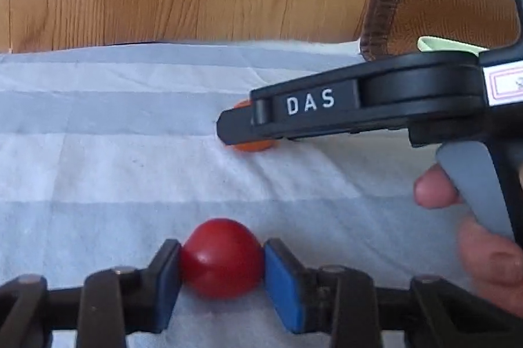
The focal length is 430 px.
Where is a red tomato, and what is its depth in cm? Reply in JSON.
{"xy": [222, 257], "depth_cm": 14.0}
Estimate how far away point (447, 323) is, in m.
0.07
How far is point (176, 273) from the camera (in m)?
0.13
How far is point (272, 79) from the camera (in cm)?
34.7
